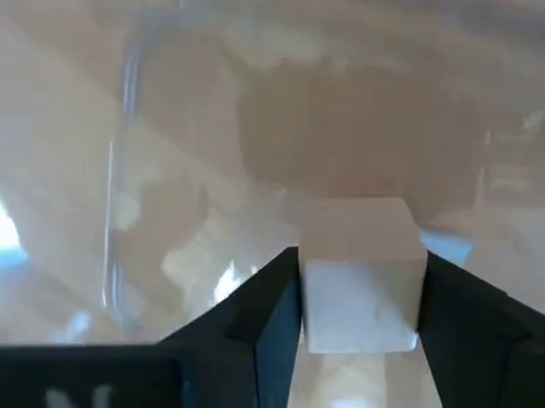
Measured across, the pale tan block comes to 2.8 cm.
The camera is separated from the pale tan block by 8.5 cm.
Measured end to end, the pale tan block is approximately 4.2 cm.
